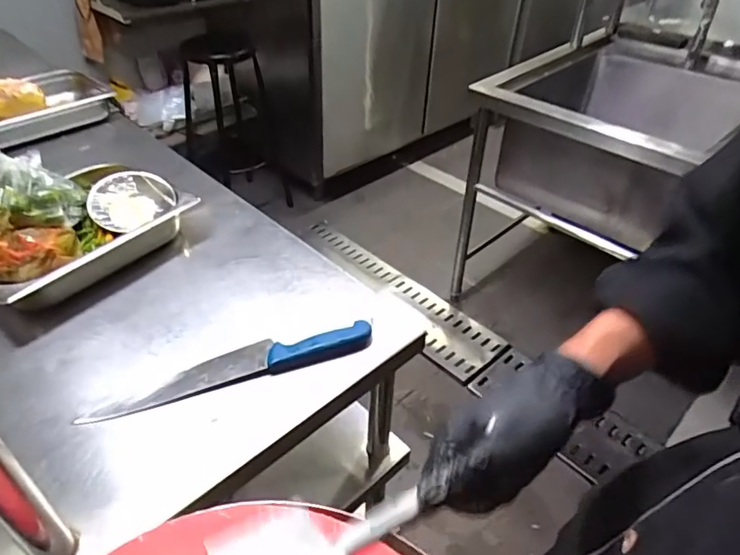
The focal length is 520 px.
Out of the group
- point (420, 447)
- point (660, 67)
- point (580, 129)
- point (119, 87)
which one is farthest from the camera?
point (119, 87)

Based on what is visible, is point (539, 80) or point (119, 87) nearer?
point (539, 80)

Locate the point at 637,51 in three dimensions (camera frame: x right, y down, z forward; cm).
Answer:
(89.0, -75.4, 179.9)

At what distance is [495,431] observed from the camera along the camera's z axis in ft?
1.110

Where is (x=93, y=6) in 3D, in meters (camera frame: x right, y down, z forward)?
(-1.030, -1.009, 1.890)

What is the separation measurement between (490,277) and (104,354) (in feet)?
5.442

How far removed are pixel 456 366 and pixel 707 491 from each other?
147.2cm

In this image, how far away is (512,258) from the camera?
220.1 centimetres

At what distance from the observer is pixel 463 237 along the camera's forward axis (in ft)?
6.267

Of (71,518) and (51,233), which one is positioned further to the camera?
(51,233)

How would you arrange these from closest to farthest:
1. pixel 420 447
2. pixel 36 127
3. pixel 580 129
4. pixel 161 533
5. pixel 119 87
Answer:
1. pixel 161 533
2. pixel 36 127
3. pixel 580 129
4. pixel 420 447
5. pixel 119 87

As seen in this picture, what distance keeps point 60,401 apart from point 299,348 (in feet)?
0.959

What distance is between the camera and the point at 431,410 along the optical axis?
162.5cm

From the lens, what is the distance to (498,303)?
1984mm

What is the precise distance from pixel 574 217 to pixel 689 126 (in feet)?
1.502

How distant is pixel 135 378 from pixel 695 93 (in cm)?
177.8

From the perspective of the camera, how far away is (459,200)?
2.567m

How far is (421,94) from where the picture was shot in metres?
2.686

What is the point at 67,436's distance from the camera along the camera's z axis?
22.88 inches

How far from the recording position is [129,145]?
1190 millimetres

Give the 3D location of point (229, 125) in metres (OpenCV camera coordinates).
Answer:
(-0.664, -0.716, 2.429)

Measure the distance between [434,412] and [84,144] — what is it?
1.199 metres

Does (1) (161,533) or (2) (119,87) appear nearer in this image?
(1) (161,533)
